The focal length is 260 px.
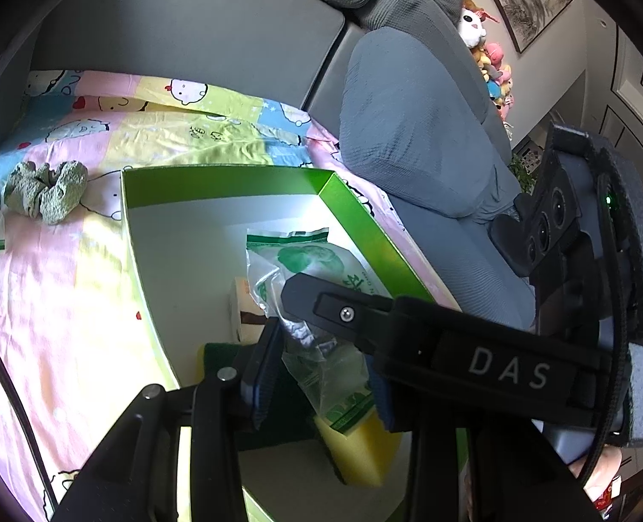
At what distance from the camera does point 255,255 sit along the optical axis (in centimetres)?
12.7

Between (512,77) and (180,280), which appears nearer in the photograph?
(180,280)

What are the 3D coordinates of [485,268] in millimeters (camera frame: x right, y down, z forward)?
(518, 25, 712)

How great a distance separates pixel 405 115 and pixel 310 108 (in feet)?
0.757

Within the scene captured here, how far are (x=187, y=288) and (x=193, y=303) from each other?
0.041 ft

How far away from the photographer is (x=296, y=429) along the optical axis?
0.125m

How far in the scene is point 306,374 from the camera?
0.369ft

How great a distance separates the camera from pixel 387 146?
1.396ft

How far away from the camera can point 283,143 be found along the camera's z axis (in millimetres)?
428

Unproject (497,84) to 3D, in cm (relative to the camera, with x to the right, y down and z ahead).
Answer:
(82.3, -83.7, 80.4)

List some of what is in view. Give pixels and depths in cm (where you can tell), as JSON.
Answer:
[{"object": "green scrunchie", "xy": [46, 191]}, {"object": "small orange-and-white tissue packet", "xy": [241, 310], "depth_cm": 16.4}, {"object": "pastel cartoon blanket", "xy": [72, 302]}, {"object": "yellow sponge", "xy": [361, 450], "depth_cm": 10.9}, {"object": "open green box", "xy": [225, 176], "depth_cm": 18.2}, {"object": "clear plastic bag", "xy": [309, 263]}]

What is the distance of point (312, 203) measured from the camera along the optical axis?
0.283 metres

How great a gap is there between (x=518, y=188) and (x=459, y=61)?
0.997 meters

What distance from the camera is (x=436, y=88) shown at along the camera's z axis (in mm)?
413

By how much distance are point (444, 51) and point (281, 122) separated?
50.5 cm

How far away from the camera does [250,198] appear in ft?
0.723

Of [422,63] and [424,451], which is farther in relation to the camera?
[422,63]

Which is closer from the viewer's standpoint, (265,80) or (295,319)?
(295,319)
